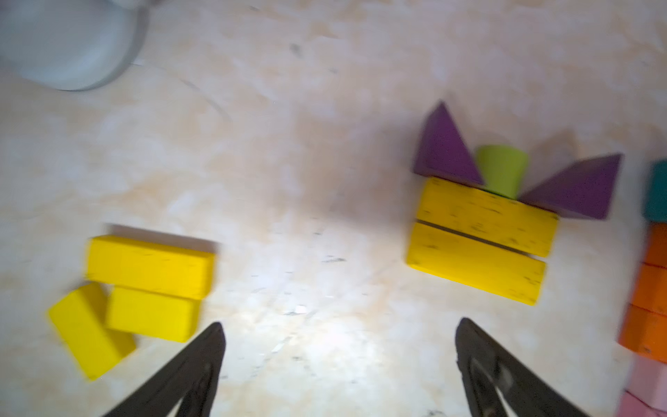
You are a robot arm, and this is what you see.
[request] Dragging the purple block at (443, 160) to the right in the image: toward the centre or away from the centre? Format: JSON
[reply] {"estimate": "away from the centre"}
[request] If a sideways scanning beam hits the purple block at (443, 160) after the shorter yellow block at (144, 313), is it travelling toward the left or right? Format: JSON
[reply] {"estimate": "right"}
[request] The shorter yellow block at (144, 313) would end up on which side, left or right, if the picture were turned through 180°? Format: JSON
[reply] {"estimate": "right"}
